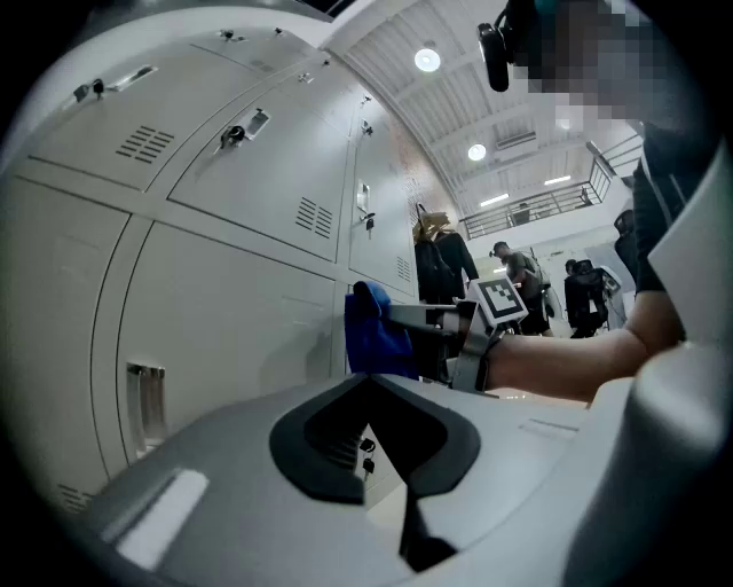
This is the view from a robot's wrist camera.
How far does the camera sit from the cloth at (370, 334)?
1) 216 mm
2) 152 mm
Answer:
1) 216 mm
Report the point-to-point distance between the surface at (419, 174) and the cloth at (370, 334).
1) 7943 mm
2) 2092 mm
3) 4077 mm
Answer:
3) 4077 mm
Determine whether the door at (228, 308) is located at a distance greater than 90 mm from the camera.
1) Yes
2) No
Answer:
1) Yes
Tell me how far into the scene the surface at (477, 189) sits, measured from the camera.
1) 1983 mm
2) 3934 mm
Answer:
2) 3934 mm
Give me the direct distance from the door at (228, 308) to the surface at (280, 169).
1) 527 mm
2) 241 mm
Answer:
2) 241 mm
